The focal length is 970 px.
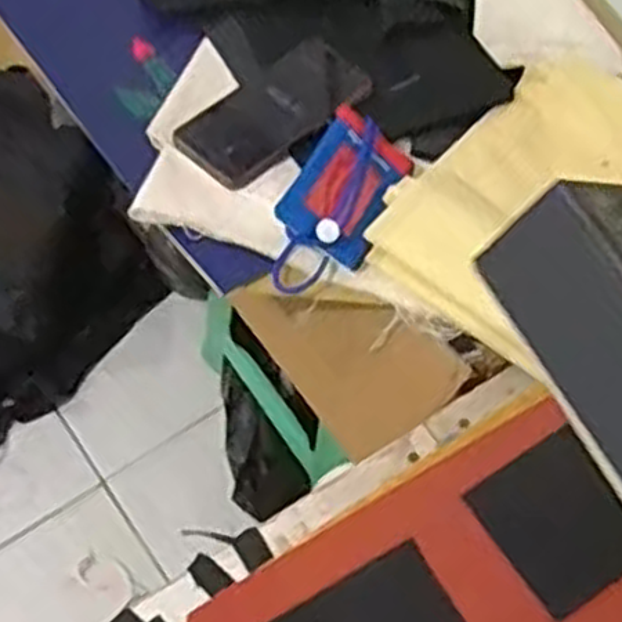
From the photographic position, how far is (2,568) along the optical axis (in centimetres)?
125.0

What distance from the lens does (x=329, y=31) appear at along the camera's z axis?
0.878 metres

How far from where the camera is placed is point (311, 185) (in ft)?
2.465

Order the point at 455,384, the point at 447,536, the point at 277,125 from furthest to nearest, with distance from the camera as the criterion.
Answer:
the point at 277,125 → the point at 455,384 → the point at 447,536

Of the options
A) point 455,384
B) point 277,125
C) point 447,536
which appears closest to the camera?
point 447,536

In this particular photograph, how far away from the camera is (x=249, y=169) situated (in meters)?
0.798

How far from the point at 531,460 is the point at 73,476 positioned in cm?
88.5

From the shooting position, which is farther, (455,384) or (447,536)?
(455,384)

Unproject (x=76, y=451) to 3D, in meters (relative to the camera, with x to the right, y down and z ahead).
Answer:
(-0.324, 0.196, 1.340)

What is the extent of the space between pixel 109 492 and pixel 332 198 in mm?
706

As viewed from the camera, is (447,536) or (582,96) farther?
(582,96)

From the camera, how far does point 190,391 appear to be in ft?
4.481

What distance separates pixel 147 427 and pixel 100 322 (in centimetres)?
17.1

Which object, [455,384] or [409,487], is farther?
[455,384]

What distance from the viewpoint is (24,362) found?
1362 millimetres

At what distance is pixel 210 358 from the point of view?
137.4 cm

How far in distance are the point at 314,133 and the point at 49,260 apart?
0.670 metres

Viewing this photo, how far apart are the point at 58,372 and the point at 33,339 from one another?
0.187 ft

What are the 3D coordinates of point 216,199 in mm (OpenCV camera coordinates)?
(-75, -86, 789)

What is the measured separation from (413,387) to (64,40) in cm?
44.2

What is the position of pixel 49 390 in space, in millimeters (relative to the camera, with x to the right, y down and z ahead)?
(-368, 114, 1370)

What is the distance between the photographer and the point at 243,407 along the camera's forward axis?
1.314 m

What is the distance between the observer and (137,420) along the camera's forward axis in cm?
135.4
